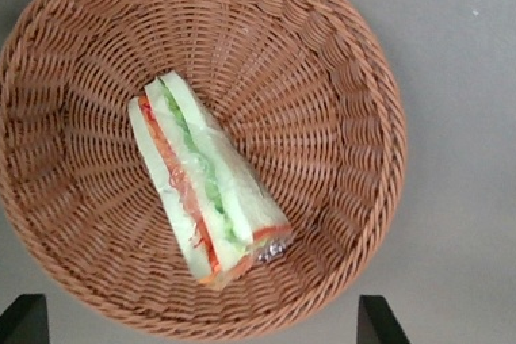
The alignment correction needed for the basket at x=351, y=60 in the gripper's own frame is 8.2 cm to the right and 7.0 cm up.
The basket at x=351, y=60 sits 22.3 cm from the gripper's fingertips.
